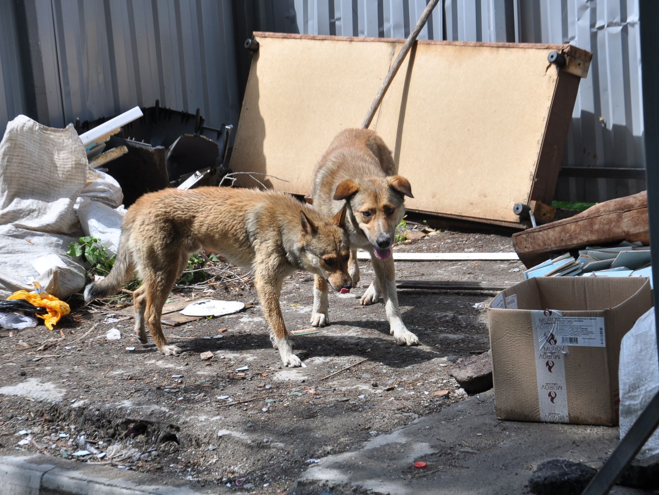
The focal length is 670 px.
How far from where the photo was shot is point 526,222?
26.4 feet

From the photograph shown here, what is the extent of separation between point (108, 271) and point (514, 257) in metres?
4.36

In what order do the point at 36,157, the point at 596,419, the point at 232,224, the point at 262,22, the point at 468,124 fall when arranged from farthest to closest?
the point at 262,22 > the point at 468,124 > the point at 36,157 > the point at 232,224 > the point at 596,419

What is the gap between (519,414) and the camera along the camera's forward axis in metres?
3.38

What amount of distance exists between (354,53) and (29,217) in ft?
16.0

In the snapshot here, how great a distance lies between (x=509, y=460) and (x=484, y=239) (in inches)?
225

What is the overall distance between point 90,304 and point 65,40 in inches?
156

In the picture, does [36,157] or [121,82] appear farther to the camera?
[121,82]

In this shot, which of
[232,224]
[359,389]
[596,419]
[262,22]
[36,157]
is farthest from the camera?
[262,22]

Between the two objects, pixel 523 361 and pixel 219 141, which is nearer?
pixel 523 361

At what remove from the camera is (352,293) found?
7.04m

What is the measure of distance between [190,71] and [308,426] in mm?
7886

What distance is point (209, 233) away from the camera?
5286 millimetres

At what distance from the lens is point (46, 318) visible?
614 cm

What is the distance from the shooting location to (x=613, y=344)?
3.12 meters

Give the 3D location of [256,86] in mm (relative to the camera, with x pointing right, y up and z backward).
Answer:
(-1127, 2469, -10343)

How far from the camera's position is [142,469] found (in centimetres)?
363

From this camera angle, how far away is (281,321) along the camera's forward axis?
16.7 feet

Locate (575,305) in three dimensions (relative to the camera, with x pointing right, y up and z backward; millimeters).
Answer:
(1377, -325, -3780)

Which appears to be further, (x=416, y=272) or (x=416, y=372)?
(x=416, y=272)

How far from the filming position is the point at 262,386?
456 centimetres

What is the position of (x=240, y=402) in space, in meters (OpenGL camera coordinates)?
(-0.56, -0.98, -4.26)

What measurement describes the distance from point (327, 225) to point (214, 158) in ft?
16.1
